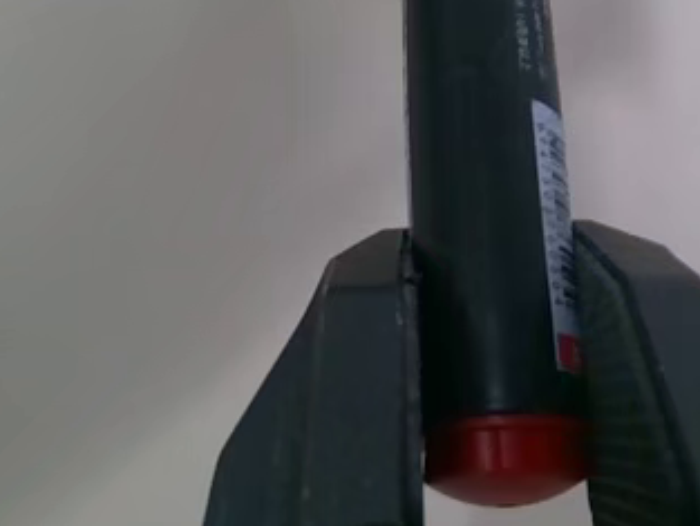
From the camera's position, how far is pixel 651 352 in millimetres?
68

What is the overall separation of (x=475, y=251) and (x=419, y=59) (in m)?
0.026

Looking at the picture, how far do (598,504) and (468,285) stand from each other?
0.076 feet

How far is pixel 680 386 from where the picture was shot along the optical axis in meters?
0.065

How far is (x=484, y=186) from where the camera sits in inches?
3.54

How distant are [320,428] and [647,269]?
3.4 centimetres

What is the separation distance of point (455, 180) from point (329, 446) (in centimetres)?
3.7

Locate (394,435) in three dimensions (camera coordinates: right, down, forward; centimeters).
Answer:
(0.3, 1.2, 6.3)

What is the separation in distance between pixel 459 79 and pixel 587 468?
0.043 m

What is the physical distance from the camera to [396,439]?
0.207 feet

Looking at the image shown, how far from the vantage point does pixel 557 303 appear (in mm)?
85

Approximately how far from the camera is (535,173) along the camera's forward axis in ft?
0.298

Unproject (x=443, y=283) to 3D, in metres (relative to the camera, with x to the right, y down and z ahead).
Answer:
(0.009, 0.002, 0.088)

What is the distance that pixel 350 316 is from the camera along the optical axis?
75 millimetres

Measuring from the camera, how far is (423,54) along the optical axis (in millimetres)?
99

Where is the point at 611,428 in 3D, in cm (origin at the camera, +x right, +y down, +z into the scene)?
(2.2, 1.4, 7.4)

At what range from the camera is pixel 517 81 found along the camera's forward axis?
95mm
